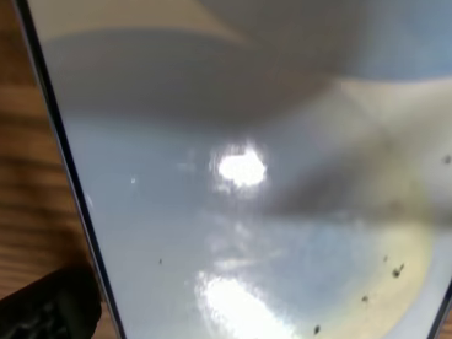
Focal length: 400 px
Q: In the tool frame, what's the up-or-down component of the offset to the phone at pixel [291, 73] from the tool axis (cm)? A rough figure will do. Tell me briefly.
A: You need 6 centimeters up.
